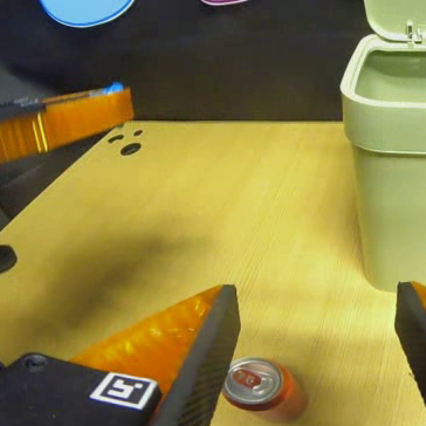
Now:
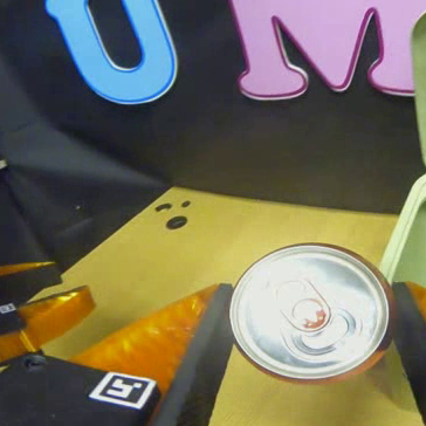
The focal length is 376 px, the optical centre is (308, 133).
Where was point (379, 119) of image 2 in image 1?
[325, 21]
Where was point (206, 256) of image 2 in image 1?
[160, 178]
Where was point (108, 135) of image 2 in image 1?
[62, 69]
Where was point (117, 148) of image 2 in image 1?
[71, 82]
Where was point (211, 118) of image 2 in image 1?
[167, 34]
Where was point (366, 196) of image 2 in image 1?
[313, 103]
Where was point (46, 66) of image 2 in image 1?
[7, 3]
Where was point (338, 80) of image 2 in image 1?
out of view
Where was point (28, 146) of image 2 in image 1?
out of view
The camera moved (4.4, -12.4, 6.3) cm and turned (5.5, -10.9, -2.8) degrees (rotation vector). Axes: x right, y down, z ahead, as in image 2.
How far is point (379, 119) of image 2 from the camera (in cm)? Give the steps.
Same point in image 1: (325, 21)
Lens distortion: too large to triangulate
Depth by eye ≈ 52.2 cm
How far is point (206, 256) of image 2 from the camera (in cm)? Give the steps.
Same point in image 1: (160, 178)
Lens distortion: too large to triangulate
Depth by eye ≈ 67.0 cm
